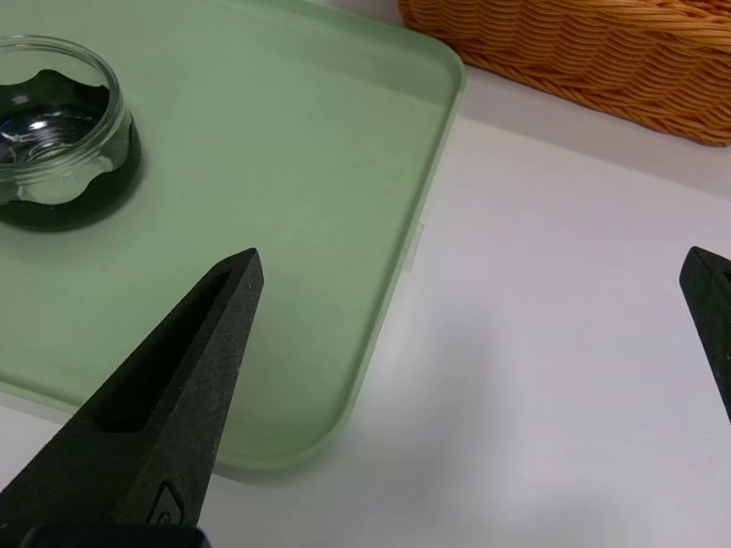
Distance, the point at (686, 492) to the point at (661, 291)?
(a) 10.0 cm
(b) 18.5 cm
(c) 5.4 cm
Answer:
(a) 10.0 cm
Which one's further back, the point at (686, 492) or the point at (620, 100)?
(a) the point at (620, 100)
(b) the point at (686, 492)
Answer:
(a) the point at (620, 100)
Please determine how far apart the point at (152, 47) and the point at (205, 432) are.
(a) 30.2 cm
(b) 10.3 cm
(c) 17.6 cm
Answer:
(a) 30.2 cm
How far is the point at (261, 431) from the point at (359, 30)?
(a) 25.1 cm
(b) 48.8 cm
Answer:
(a) 25.1 cm
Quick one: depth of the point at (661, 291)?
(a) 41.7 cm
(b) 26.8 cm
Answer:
(b) 26.8 cm
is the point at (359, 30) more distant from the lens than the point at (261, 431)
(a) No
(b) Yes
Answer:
(b) Yes
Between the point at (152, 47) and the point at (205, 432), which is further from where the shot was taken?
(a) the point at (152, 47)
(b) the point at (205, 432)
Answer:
(a) the point at (152, 47)
